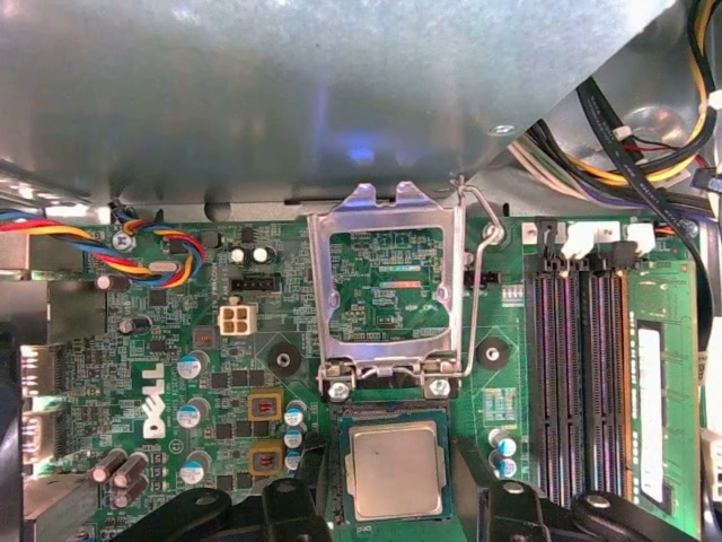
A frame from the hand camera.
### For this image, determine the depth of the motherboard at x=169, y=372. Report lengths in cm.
15.9 cm

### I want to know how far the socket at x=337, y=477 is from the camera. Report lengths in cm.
15.6 cm

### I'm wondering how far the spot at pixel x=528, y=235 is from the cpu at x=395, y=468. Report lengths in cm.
9.5 cm

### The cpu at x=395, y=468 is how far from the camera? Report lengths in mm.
153 mm

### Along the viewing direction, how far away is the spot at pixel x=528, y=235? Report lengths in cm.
16.3 cm

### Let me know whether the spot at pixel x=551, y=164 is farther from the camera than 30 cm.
no

